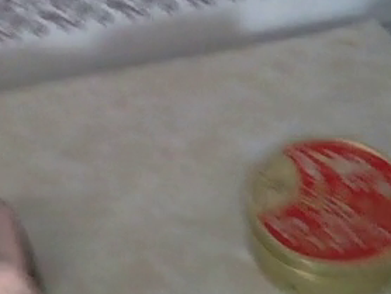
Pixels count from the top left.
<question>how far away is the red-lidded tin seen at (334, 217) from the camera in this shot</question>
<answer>Roughly 12.7in</answer>
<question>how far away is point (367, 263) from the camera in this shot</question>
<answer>Roughly 11.9in</answer>
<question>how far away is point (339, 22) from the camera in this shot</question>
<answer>Roughly 21.2in</answer>
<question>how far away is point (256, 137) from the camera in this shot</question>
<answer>Roughly 16.8in</answer>
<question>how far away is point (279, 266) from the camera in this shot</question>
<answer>Roughly 12.6in</answer>
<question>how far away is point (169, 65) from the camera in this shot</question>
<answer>Roughly 19.6in</answer>
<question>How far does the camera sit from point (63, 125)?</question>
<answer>Roughly 17.7in</answer>
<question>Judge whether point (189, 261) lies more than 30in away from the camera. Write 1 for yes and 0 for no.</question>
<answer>0</answer>
